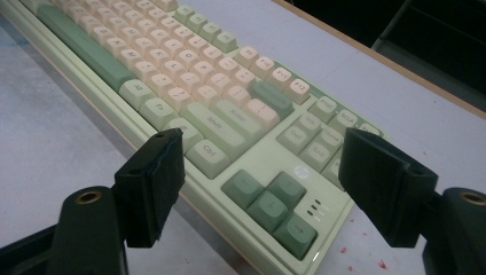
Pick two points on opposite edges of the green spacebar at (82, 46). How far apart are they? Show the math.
Real size ≈ 1.7 cm
Edges: (76, 53), (91, 37)
Size in pixels = √((91 - 76)² + (53 - 37)²) = 22 px
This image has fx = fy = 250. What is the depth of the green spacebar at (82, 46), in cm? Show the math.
Distance = focal length × real size / size in pixels = 250 × 1.7 / 22 = 19.3 cm
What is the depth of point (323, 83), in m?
0.30
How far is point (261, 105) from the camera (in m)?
0.19
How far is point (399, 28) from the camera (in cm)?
137.0
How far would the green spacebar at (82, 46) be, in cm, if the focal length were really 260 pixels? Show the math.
Distance = focal length × real size / size in pixels = 260 × 1.7 / 22 = 20.1 cm
